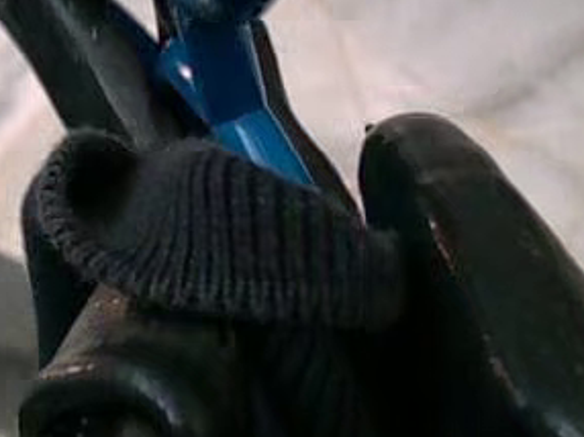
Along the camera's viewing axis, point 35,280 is 7.5 centimeters out.
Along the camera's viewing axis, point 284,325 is 6.6 centimeters out.
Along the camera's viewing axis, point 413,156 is 8.1 centimeters out.
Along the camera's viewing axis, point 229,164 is 7.1 centimeters out.
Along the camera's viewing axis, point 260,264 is 6.5 centimeters out.
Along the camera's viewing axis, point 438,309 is 6.8 centimeters out.
